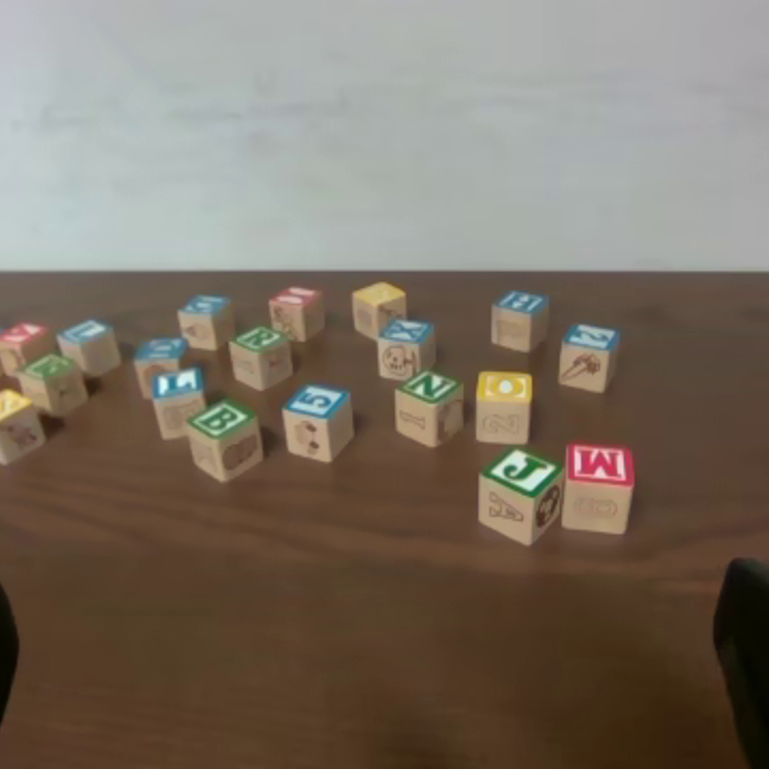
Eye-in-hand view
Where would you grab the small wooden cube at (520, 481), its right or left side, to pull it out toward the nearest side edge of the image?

right

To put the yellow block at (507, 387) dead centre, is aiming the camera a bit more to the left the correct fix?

no

